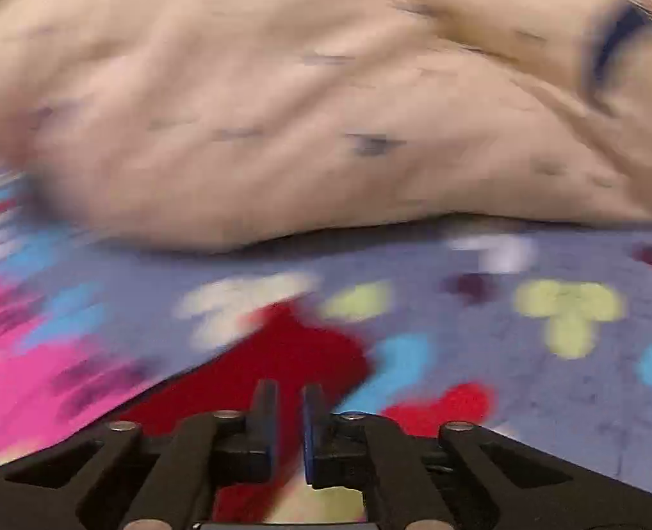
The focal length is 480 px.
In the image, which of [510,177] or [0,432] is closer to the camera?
[0,432]

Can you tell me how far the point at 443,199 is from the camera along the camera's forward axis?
0.340 m

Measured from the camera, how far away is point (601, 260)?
1.035ft

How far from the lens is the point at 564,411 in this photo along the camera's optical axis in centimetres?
22.7

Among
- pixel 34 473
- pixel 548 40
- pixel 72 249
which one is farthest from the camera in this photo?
pixel 72 249

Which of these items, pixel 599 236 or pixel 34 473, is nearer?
pixel 34 473

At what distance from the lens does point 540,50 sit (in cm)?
30.9

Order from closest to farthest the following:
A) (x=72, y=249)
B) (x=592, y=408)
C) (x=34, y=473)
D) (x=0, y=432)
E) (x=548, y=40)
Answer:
1. (x=34, y=473)
2. (x=592, y=408)
3. (x=0, y=432)
4. (x=548, y=40)
5. (x=72, y=249)

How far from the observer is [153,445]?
83 millimetres

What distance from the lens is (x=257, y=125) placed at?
1.035 ft

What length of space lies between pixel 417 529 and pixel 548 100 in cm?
34.3

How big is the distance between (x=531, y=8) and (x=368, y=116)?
161 mm

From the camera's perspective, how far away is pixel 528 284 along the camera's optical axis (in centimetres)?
30.9

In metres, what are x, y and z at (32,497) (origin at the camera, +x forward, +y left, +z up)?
(0.055, 0.043, -0.034)

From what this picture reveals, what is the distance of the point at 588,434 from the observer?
212mm

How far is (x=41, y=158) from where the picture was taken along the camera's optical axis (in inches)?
16.13

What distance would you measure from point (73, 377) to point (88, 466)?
0.879 feet

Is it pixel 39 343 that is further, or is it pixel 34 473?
pixel 39 343

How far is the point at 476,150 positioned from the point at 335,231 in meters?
0.134

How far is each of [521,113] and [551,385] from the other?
191 millimetres

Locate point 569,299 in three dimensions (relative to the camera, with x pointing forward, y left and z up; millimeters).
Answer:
(291, -163, -22)

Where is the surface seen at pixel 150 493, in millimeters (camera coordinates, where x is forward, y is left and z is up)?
(63, 26, -35)

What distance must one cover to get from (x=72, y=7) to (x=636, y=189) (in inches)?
19.09
